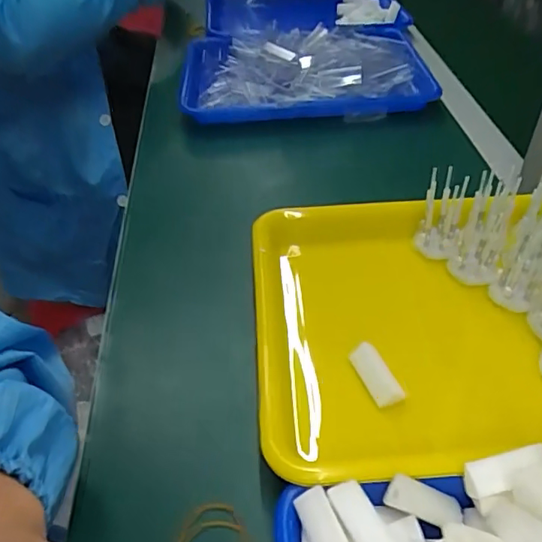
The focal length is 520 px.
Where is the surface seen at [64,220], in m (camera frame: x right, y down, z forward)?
(-0.398, -0.098, 1.005)

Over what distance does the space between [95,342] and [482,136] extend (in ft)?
3.09

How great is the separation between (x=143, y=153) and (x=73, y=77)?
25.2 cm

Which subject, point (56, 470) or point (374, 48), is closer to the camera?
point (56, 470)

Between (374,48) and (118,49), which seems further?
(118,49)

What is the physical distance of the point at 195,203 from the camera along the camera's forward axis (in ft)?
2.38

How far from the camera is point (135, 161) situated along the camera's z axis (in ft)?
2.39

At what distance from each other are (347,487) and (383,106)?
20.30 inches

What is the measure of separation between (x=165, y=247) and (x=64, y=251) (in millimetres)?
378

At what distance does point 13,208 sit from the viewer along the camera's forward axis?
103.2 cm

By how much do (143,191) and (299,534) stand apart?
1.888ft

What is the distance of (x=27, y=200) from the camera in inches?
38.68

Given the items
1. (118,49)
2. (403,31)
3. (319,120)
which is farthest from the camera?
(118,49)

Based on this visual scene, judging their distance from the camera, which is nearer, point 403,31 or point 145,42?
point 403,31

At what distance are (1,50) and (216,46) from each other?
0.31 m

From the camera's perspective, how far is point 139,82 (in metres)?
1.14

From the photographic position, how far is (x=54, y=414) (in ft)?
0.93

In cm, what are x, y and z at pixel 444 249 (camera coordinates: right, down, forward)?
(14.8, -1.8, 44.5)

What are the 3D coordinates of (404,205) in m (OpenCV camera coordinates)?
(0.120, -0.059, 0.470)

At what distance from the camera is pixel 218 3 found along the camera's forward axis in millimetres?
1075

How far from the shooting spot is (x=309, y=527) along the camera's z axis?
0.28 meters

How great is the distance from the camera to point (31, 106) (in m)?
0.89

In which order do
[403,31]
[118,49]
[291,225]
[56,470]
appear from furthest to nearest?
[118,49] > [403,31] > [291,225] > [56,470]
